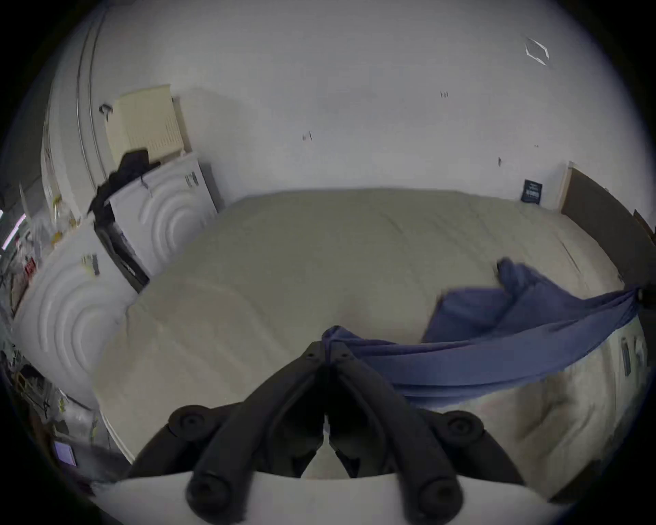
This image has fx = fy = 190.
Q: Give the depth of the spot at pixel (451, 334) relative to the camera. Use a full sentence.
A: The camera depth at the spot at pixel (451, 334) is 26.7 cm.
Q: The spot at pixel (459, 321) is how far from the camera? Use a full sentence.
A: In this image, the depth of the spot at pixel (459, 321) is roughly 27.9 cm.
Q: checking depth order, the spot at pixel (257, 155) or the spot at pixel (351, 107) nearer the camera? Use a full sentence.
A: Of the spot at pixel (257, 155) and the spot at pixel (351, 107), the lower depth value goes to the spot at pixel (351, 107).
Q: Let me check the distance from the spot at pixel (451, 334) to the spot at pixel (397, 192). Use a full sentence.
A: The straight-line distance between the spot at pixel (451, 334) and the spot at pixel (397, 192) is 63.4 cm.
